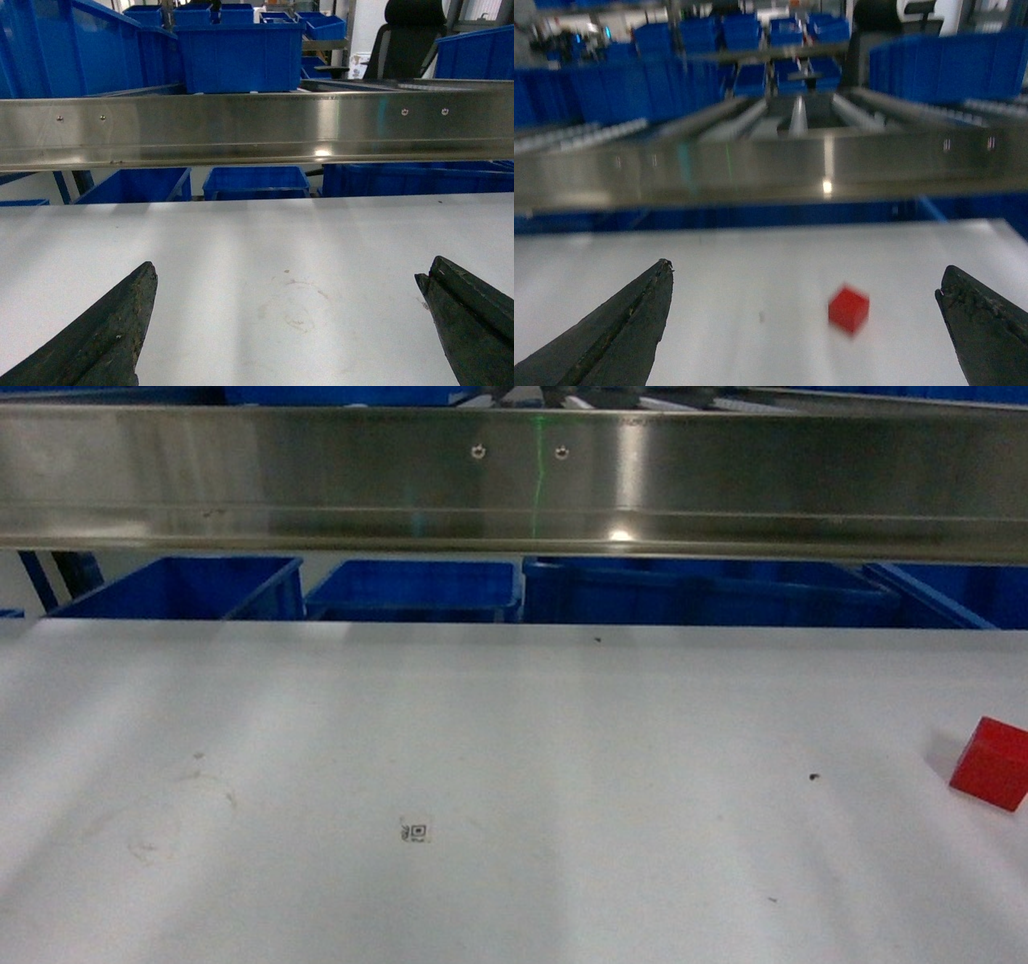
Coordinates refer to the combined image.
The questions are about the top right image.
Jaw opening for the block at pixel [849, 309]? 1.9 inches
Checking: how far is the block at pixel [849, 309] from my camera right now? 13.9 inches
